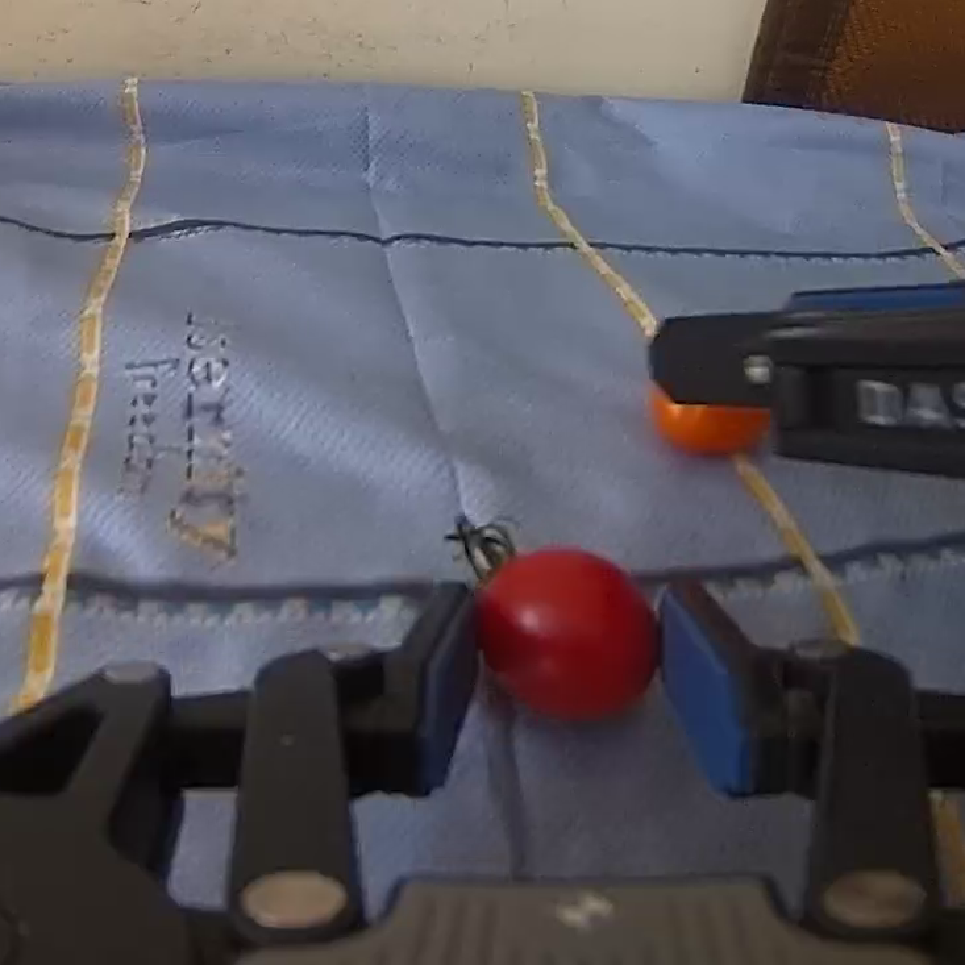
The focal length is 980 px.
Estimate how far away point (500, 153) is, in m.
0.382
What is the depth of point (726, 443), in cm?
23.7
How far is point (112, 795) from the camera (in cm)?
6.9
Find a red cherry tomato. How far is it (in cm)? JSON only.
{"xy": [568, 632], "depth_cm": 14.6}
